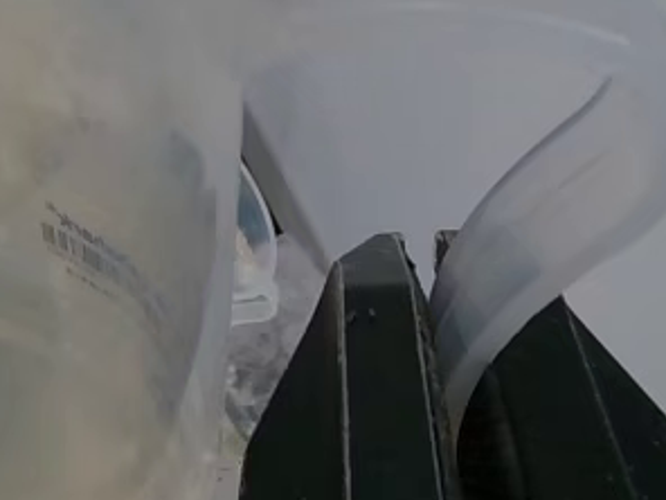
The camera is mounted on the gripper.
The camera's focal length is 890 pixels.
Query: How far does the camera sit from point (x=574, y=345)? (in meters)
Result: 0.074 meters
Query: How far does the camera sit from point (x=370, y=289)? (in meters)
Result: 0.078 meters
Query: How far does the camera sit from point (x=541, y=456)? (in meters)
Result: 0.066 meters
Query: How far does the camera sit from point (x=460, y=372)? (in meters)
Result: 0.075 meters
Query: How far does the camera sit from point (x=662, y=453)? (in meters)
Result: 0.068 meters
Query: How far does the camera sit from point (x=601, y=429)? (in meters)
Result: 0.068 meters
